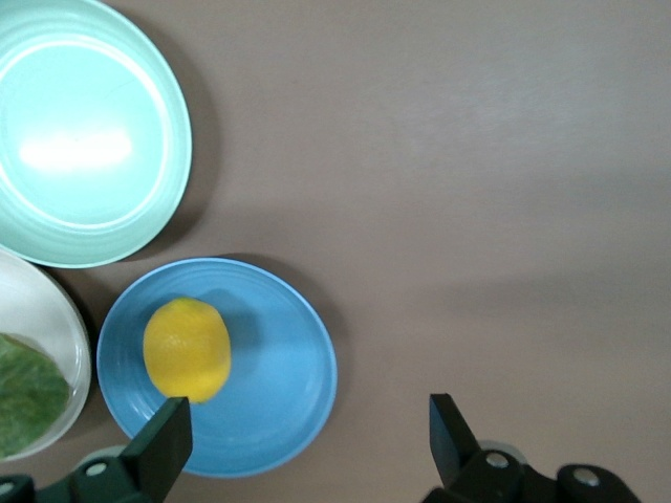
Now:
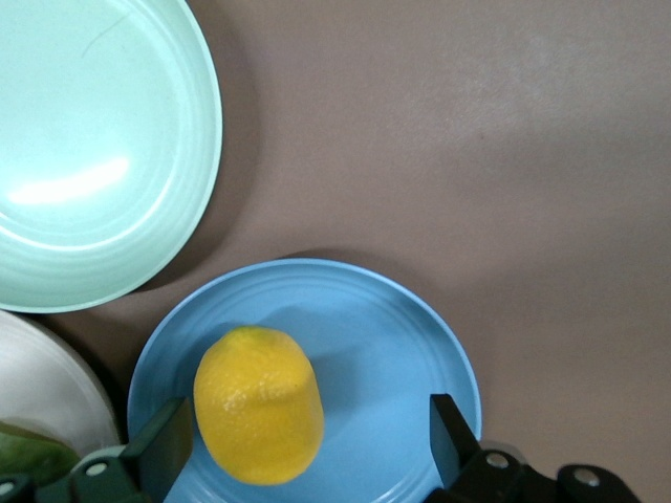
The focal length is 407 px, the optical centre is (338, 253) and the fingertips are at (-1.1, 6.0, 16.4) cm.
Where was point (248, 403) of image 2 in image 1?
[176, 345]
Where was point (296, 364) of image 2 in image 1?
[213, 326]
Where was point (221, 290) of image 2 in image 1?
[174, 271]
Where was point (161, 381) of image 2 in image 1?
[125, 325]
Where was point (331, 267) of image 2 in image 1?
[251, 269]
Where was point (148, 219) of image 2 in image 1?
[133, 214]
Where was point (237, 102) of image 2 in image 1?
[204, 143]
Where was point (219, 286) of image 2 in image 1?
[173, 268]
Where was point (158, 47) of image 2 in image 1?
[156, 101]
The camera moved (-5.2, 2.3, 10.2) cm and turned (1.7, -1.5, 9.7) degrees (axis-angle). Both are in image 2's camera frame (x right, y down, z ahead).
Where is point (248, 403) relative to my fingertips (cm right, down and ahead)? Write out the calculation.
In image 1: (176, 345)
Lens distortion: small
Corrected for the turn = (176, 345) rotated by (-1.7, 1.5, -9.7) degrees = (206, 382)
Disparity in x = 206 - 248 = -42 px
Pixels from centre = 206 - 338 = -132 px
Depth = (focal length × move right - pixels from centre × move ahead) / disparity = (407 × (-5.2) - (-132) × 10.2) / (-42) = (-2116.4 - (-1346.4)) / (-42) = -770 / (-42) = 18.3 cm
Right of the camera = (x - centre x) × depth / focal length = (248 - 338) × 18.3 / 407 = -4.0 cm
Down from the camera = (y - centre y) × depth / focal length = (403 - 253) × 18.3 / 407 = 6.7 cm
Offset = (right, down, depth) - fingertips = (-4.0, 6.7, 18.3) - (-1.1, 6.0, 16.4) = (-2.9, 0.7, 1.9) cm
Between the fingers? no
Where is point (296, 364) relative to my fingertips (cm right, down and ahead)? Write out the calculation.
In image 1: (213, 326)
Lens distortion: small
Corrected for the turn = (213, 326) rotated by (-1.7, 1.5, -9.7) degrees = (239, 357)
Disparity in x = 239 - 296 = -57 px
Pixels from centre = 239 - 338 = -99 px
Depth = (focal length × move right - pixels from centre × move ahead) / disparity = (407 × (-5.2) - (-99) × 10.2) / (-57) = (-2116.4 - (-1009.8)) / (-57) = -1106.6 / (-57) = 19.4 cm
Right of the camera = (x - centre x) × depth / focal length = (296 - 338) × 19.4 / 407 = -2.0 cm
Down from the camera = (y - centre y) × depth / focal length = (364 - 253) × 19.4 / 407 = 5.3 cm
Offset = (right, down, depth) - fingertips = (-2.0, 5.3, 19.4) - (-1.1, 6.0, 16.4) = (-0.9, -0.7, 3.0) cm
Between the fingers? no
